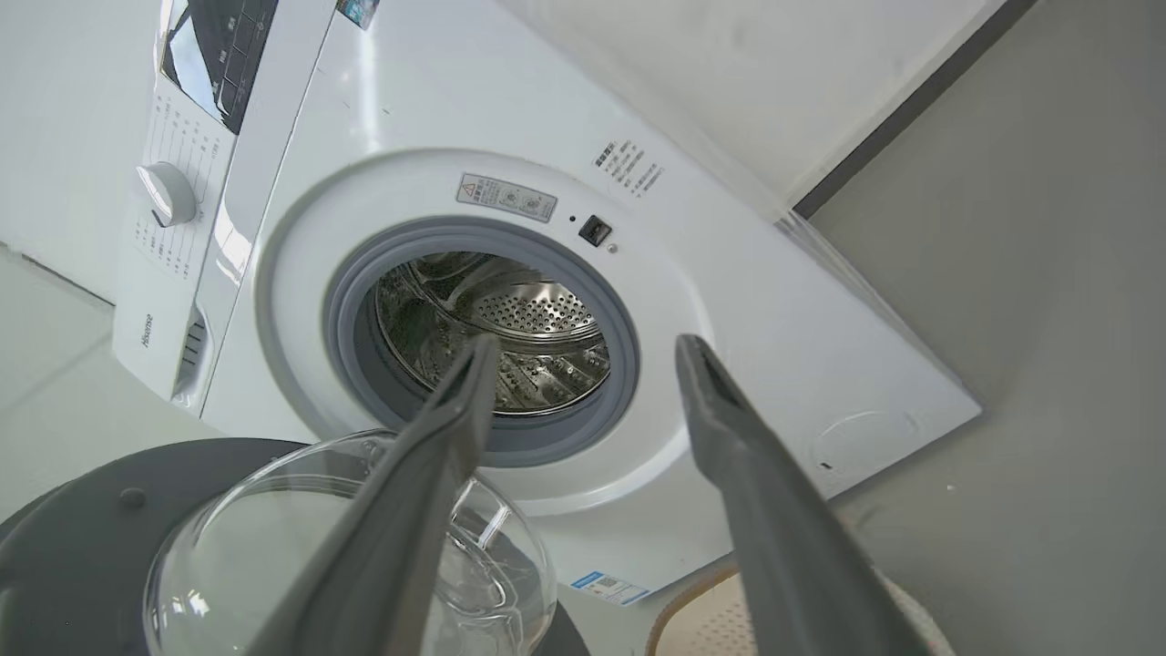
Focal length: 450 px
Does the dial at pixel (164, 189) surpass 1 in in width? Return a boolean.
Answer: true
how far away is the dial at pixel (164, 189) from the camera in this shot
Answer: Estimated at 15.0 in.
